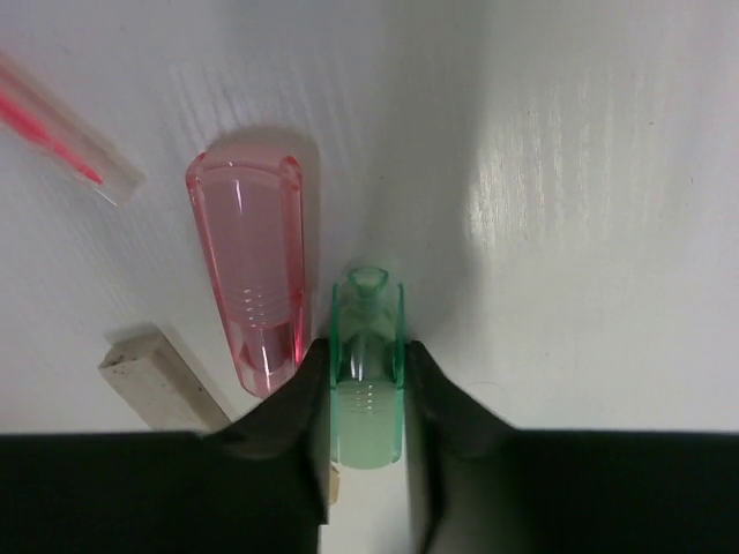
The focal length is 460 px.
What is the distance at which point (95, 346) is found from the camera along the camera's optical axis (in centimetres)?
15.1

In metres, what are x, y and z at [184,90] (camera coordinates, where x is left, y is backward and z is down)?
(0.044, -0.103, -0.044)

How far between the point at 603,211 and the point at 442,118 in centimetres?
5.0

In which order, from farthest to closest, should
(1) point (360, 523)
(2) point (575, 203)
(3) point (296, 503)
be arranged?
(1) point (360, 523)
(2) point (575, 203)
(3) point (296, 503)

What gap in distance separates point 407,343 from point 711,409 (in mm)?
115

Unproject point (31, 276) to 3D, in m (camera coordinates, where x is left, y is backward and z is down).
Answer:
(0.104, -0.135, -0.002)

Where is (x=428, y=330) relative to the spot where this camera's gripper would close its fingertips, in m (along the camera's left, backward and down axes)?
(-0.019, 0.006, -0.006)

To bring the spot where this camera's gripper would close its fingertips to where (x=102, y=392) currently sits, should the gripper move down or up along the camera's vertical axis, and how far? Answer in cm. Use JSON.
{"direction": "down", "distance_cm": 1.9}

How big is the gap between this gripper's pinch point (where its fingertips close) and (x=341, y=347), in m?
0.017

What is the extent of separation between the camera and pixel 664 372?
151mm

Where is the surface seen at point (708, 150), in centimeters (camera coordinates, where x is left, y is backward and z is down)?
(-8.0, -10.8, -3.2)

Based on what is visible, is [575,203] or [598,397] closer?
[575,203]

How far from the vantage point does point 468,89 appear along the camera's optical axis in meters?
0.102

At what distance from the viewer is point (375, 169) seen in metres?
0.113

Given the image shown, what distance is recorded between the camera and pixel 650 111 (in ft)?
0.339

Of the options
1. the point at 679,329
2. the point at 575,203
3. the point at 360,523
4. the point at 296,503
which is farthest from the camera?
the point at 360,523

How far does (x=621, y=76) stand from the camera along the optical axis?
99 millimetres

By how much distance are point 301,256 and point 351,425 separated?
5.8 cm

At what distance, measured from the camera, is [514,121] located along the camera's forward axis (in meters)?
0.106

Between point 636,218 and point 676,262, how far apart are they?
2.1 cm

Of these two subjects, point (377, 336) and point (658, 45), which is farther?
point (377, 336)

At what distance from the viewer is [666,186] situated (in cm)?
11.4

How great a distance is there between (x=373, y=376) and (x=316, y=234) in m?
0.045

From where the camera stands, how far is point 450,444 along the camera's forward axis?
0.069 m

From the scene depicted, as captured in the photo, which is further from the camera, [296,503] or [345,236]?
[345,236]

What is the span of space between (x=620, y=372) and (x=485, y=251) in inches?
2.75

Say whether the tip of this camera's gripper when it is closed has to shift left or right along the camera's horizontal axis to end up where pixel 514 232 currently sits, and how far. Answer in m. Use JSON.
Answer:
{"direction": "right", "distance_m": 0.040}
